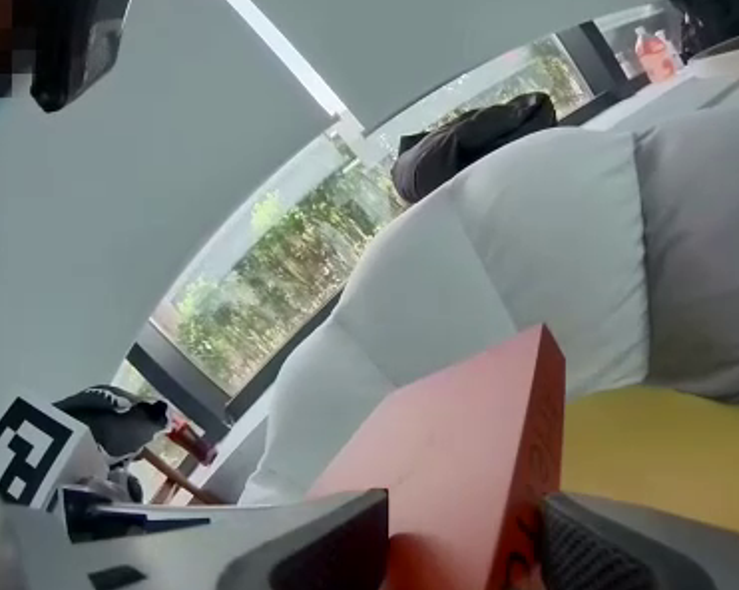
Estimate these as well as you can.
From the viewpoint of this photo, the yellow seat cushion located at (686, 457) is five inches away.
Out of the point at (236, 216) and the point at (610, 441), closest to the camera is the point at (610, 441).
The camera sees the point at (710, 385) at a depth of six inches.
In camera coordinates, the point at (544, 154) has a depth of twelve inches.
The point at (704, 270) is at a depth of six inches.
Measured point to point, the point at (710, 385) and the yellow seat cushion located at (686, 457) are three inches apart.
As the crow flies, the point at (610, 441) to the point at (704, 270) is seven inches.
